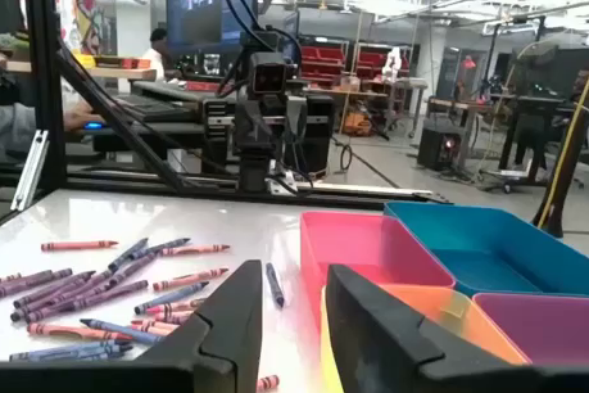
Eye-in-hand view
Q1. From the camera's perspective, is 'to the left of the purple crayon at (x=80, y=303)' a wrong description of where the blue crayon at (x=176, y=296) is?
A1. yes

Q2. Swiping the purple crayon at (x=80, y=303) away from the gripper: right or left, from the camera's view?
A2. left

